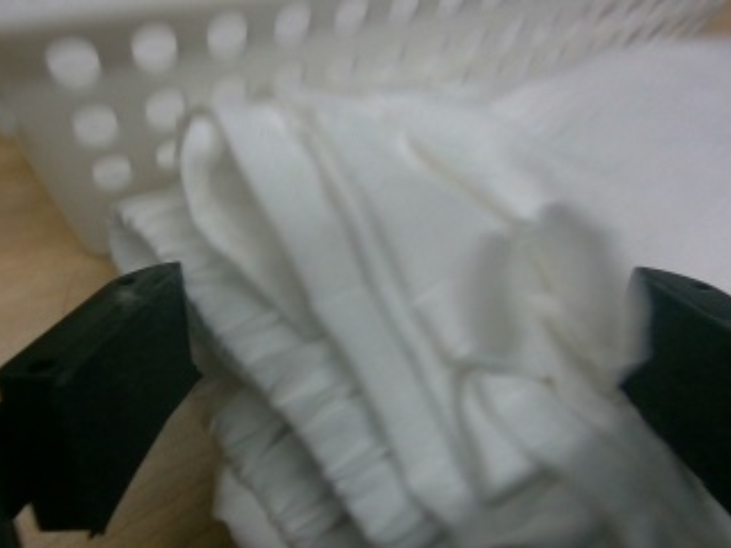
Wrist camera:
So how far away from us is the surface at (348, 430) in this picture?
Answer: about 0.085 metres
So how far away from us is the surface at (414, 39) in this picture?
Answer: about 0.139 metres
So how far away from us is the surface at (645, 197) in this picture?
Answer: about 0.181 metres
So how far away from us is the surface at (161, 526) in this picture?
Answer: about 0.112 metres
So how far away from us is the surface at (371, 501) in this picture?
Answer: about 0.080 metres
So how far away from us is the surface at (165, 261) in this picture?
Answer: about 0.102 metres
